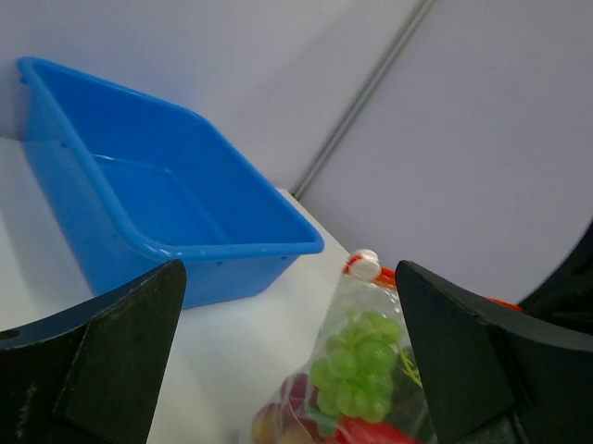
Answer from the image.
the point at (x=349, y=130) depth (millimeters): 1011
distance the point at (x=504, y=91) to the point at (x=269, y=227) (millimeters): 620
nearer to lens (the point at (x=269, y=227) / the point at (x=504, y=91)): point at (x=269, y=227)
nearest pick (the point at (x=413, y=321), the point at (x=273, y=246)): point at (x=413, y=321)
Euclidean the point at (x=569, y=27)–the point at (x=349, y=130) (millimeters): 514
